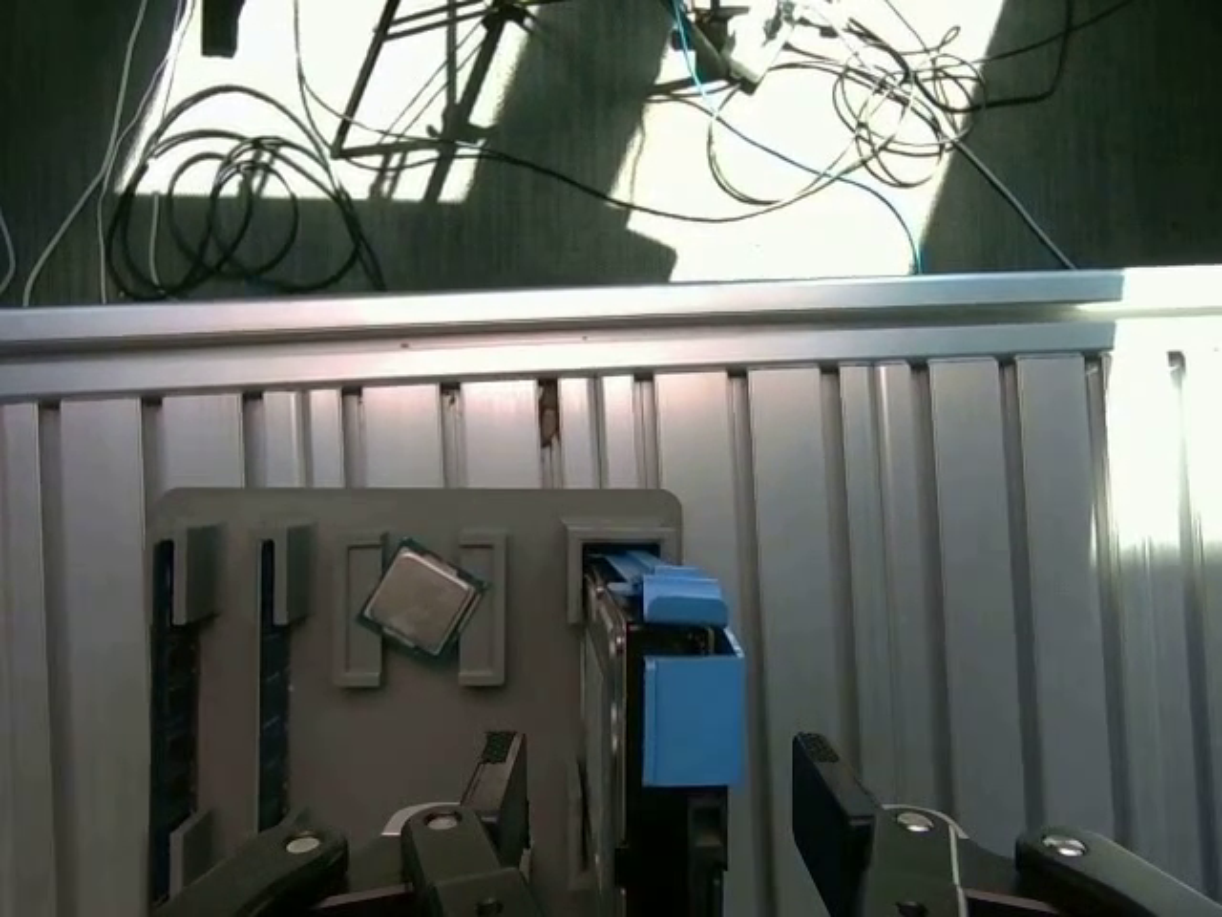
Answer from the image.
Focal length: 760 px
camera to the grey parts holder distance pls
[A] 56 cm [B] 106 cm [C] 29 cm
C

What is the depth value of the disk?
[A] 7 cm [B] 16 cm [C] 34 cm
B

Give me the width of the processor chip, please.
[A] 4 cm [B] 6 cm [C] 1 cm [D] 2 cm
A

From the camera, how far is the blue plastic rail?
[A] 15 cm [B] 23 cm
A

